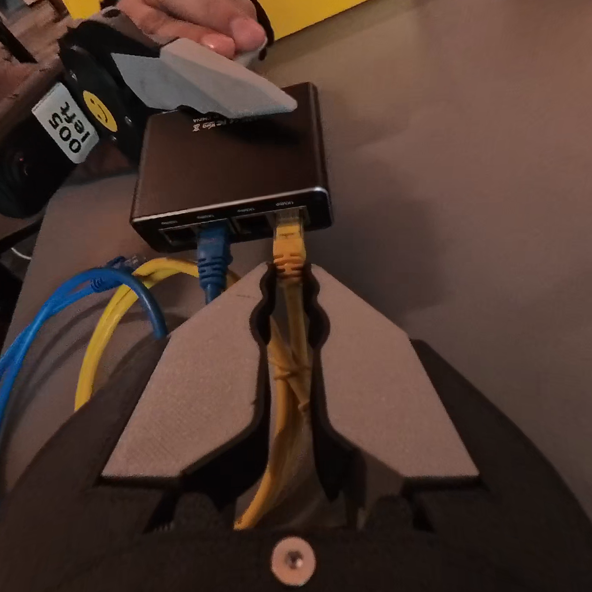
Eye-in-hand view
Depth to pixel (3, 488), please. That's 21 cm.
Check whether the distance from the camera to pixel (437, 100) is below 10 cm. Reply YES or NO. NO
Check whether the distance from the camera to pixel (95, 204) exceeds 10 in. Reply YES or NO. YES
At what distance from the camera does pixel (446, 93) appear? Roughly 24 cm from the viewpoint.
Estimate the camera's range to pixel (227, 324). I'd estimate 10 cm.
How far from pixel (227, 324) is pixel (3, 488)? About 21 cm, straight-line.
